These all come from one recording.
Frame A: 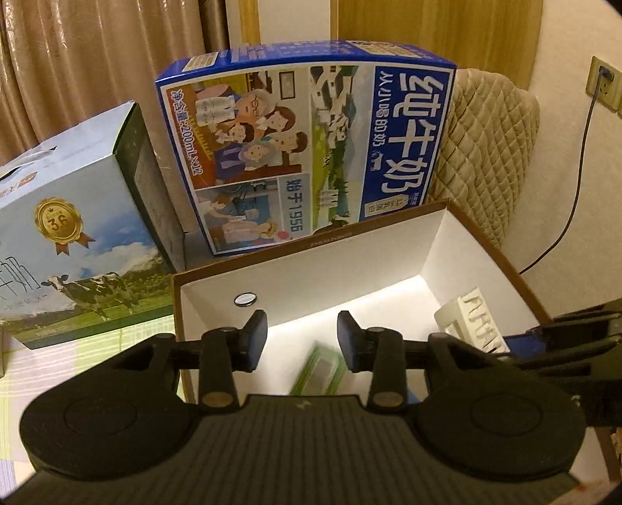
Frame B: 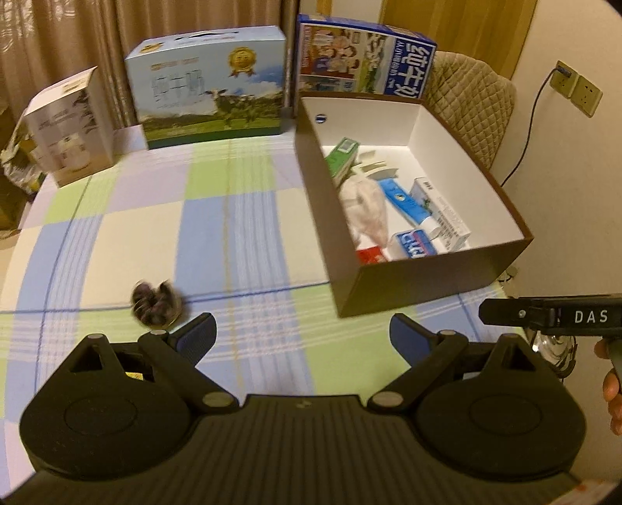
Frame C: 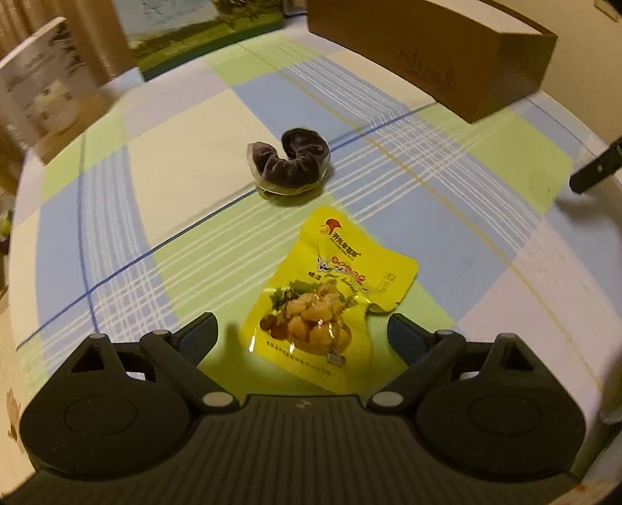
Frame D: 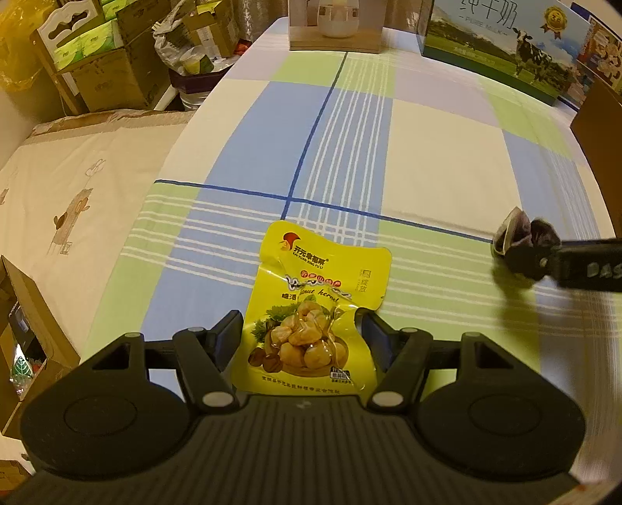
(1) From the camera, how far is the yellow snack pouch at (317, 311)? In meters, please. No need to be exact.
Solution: 0.15
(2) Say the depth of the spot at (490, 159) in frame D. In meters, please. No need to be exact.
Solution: 0.25
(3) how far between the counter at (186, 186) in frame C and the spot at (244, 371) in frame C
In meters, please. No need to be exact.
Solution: 0.17
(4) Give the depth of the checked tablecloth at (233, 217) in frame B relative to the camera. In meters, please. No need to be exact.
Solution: 0.41
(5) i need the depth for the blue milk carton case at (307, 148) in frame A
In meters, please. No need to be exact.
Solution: 0.26
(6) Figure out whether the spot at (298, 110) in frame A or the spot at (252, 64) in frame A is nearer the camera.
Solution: spot at (252, 64) in frame A
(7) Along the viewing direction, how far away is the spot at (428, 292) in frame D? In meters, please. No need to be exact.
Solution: 0.19
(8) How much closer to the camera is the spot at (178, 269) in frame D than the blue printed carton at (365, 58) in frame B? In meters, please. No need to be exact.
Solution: 0.28
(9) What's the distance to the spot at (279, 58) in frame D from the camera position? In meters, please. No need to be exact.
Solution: 0.34
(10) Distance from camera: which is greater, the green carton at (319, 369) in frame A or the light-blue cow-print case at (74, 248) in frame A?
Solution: green carton
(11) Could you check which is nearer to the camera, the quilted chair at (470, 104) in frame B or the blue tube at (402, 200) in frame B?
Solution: blue tube
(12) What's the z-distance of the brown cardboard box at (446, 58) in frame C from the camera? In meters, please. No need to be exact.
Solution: 0.23
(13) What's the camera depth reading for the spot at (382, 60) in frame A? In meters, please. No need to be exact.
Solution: 0.21
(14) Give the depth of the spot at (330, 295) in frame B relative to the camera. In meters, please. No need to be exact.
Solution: 0.35
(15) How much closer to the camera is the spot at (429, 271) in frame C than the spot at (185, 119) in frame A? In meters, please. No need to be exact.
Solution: 0.03
